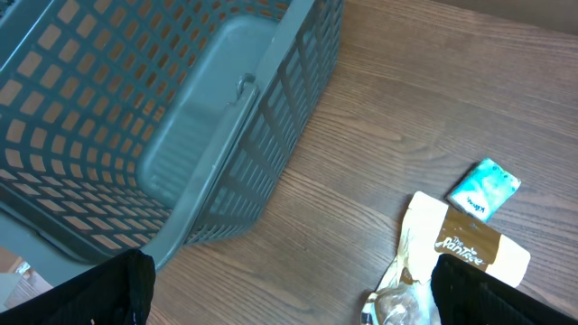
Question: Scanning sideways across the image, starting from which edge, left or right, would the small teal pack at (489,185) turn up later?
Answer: Left

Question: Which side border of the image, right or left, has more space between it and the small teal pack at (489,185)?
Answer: Left

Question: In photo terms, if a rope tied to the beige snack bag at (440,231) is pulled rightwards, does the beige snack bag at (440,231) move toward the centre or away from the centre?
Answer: Away from the centre

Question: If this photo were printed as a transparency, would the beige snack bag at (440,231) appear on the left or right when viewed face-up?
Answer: Right

